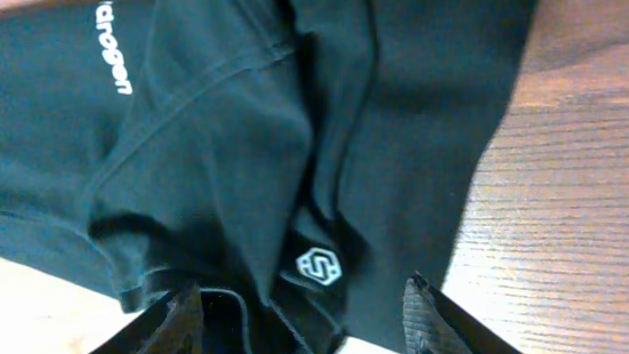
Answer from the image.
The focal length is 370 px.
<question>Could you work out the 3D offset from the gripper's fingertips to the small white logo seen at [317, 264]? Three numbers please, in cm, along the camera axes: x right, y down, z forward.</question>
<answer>1.0, 1.4, 10.1</answer>
